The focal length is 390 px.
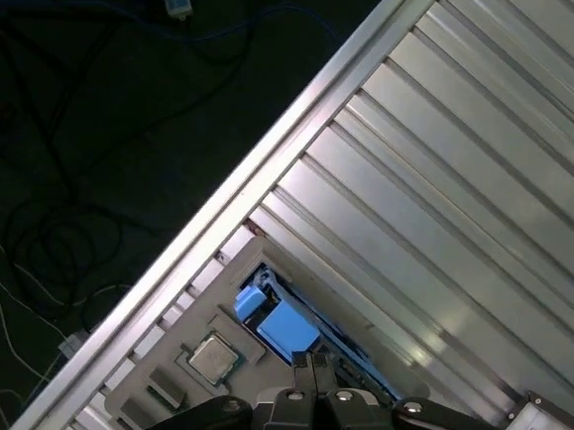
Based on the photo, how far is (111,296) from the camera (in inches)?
46.40

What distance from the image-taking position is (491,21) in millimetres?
374

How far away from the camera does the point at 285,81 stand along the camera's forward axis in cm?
121.4

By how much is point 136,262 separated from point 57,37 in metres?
0.718

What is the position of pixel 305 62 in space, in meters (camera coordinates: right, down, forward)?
(0.059, -0.472, 1.218)

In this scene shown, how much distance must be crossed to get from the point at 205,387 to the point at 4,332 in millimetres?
1168

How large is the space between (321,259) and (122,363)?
20.3 cm

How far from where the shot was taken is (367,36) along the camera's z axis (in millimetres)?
365

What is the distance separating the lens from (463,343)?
36.5 centimetres

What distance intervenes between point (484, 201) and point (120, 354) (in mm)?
364

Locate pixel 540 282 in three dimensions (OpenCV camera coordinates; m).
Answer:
(0.241, 0.065, 0.370)

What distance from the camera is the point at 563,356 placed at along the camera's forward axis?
36.8 cm

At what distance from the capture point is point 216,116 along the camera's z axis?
3.934 feet

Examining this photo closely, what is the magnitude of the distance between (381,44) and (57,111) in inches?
44.57

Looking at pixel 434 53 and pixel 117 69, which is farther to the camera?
pixel 117 69

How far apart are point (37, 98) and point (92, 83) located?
0.564ft

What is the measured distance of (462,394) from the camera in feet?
1.192

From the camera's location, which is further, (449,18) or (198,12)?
(198,12)

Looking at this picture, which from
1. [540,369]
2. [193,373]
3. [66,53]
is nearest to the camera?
[193,373]

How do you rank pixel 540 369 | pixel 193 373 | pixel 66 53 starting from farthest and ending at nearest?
pixel 66 53, pixel 540 369, pixel 193 373

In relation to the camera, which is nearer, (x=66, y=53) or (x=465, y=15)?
(x=465, y=15)

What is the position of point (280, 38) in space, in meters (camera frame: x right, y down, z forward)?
(-0.021, -0.549, 1.215)

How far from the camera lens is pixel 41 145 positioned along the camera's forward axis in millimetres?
1171
